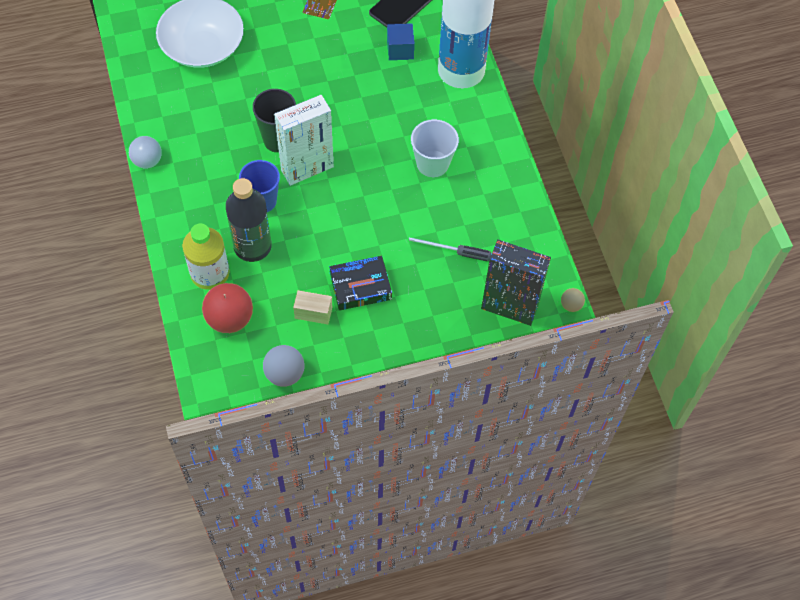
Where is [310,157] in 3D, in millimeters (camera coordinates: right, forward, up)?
(-155, 2170, 246)

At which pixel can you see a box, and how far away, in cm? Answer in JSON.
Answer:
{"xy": [514, 282], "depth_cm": 199.1}

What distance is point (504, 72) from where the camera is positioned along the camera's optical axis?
3211mm

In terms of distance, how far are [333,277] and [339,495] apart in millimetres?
362

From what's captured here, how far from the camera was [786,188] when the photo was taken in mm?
3069

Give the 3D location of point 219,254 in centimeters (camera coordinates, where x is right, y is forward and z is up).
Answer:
(-29.4, 204.1, 7.4)

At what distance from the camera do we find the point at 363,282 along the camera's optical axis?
210.0 centimetres

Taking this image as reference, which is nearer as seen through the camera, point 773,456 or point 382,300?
point 382,300

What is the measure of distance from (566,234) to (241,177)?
1092mm

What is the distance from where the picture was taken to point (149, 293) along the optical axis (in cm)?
290.3

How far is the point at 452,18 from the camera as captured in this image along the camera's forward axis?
2.157 meters

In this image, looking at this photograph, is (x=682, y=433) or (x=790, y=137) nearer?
(x=682, y=433)

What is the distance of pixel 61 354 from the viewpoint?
2.829 metres

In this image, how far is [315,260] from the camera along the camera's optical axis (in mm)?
2148

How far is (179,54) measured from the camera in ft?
7.641

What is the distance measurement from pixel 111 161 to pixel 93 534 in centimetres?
93.5

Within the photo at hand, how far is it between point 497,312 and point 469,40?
486 mm

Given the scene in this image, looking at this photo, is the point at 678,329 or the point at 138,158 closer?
the point at 138,158

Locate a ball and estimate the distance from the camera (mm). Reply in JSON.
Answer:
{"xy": [572, 300], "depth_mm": 2081}
